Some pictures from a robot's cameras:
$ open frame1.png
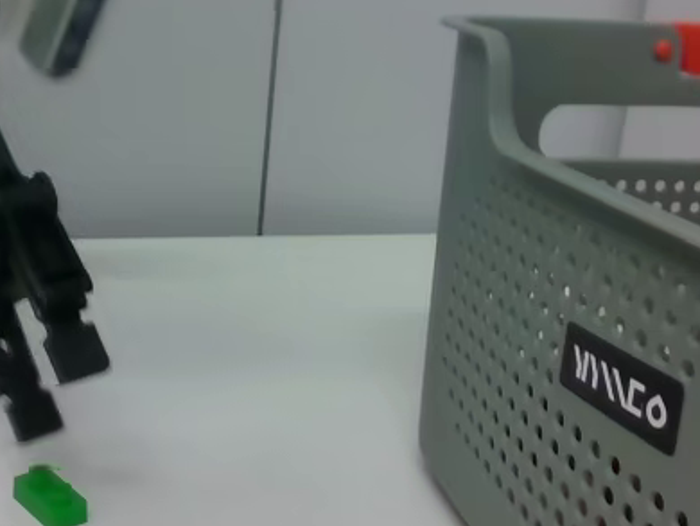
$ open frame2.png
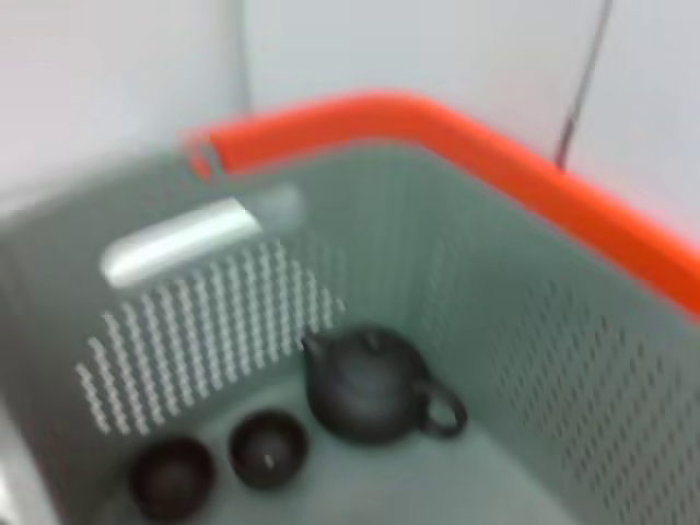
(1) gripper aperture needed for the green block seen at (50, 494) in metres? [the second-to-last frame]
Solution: About 0.020 m.
